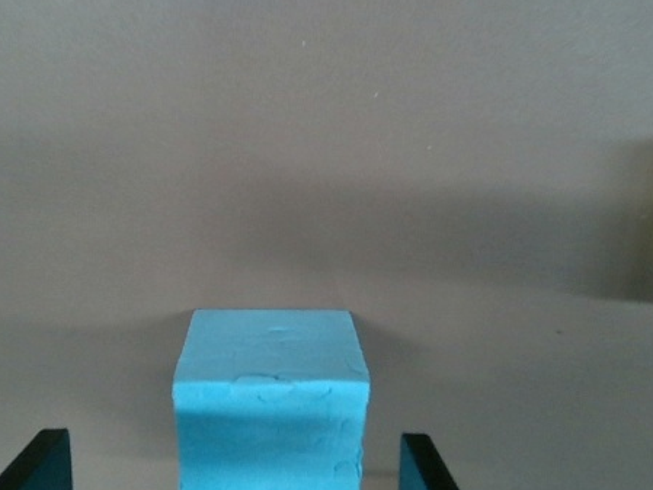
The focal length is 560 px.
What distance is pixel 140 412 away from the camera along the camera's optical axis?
0.231 meters

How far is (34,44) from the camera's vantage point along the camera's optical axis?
18.8 cm

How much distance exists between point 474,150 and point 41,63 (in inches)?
6.24

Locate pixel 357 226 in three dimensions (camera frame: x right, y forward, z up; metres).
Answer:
(0.011, 0.215, 0.007)

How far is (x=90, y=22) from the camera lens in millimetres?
188

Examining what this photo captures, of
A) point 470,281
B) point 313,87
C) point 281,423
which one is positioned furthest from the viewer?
point 470,281

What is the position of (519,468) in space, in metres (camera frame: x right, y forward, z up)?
(0.083, 0.250, -0.096)

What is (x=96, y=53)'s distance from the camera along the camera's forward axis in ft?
0.625

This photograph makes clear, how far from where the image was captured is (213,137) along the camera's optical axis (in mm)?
201

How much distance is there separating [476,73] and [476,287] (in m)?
0.080

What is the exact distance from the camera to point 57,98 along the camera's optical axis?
0.194m

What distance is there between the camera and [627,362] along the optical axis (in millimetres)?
238

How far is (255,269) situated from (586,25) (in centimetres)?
14.6

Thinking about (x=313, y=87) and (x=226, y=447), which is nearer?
(x=226, y=447)

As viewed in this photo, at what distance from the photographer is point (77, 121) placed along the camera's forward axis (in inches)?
7.73

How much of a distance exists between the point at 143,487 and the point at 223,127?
0.528 feet

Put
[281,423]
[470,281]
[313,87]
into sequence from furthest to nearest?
[470,281], [313,87], [281,423]

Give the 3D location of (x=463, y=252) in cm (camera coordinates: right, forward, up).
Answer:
(5.2, 22.0, -0.3)

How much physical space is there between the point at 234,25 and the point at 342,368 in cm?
12.1

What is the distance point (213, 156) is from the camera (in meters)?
0.203

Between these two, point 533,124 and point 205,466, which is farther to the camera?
point 533,124

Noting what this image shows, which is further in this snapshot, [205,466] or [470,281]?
[470,281]

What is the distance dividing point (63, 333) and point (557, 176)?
7.90 inches
